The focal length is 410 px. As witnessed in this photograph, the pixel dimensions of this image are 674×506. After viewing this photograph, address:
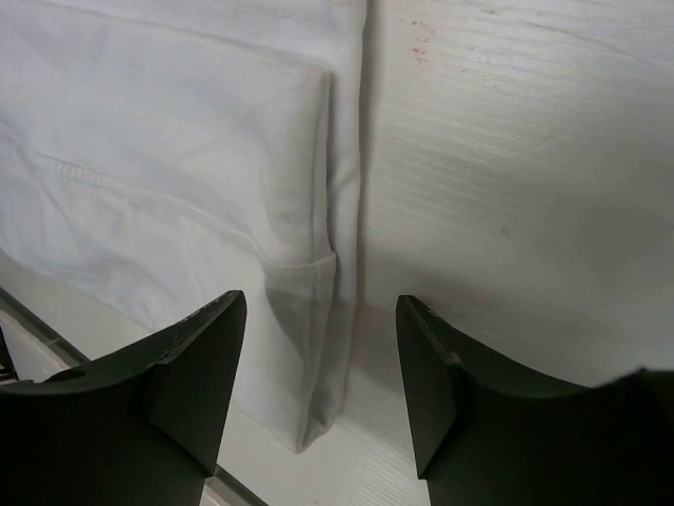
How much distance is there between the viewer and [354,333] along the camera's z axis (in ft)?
0.551

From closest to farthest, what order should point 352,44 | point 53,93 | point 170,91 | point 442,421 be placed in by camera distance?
1. point 442,421
2. point 352,44
3. point 170,91
4. point 53,93

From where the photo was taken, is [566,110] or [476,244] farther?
[476,244]

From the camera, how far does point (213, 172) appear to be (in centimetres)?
16.5

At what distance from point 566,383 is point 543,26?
82mm

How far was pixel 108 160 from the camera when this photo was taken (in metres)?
0.206

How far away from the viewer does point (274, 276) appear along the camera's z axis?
0.156m

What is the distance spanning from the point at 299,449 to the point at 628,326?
0.136m

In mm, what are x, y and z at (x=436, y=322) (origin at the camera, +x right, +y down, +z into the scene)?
(28, 17, 115)

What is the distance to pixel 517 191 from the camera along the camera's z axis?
114mm

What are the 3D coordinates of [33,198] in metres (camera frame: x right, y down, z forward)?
(-0.203, -0.040, 0.272)

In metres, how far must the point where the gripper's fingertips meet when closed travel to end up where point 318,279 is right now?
0.009

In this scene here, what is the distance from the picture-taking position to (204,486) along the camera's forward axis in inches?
11.57

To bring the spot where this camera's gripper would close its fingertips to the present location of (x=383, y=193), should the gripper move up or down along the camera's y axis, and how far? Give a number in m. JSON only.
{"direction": "up", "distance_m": 0.038}

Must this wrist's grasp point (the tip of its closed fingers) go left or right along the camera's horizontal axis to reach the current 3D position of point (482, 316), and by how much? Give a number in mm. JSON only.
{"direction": "right", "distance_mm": 54}

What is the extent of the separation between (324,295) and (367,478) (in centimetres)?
10.5

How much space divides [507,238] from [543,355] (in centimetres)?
4.0

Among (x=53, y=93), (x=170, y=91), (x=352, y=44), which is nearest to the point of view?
(x=352, y=44)

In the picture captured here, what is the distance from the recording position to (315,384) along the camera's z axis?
0.176 meters

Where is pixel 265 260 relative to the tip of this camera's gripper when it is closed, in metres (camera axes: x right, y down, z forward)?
(-0.021, -0.016, 0.009)

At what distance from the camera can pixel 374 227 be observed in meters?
0.143

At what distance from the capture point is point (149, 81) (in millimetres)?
171

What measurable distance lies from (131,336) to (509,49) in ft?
0.899

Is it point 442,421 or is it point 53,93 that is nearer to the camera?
point 442,421

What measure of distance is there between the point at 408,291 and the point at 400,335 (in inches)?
0.63

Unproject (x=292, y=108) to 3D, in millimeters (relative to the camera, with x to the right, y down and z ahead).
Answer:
(-15, -49, 134)

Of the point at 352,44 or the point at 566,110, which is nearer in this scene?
the point at 566,110
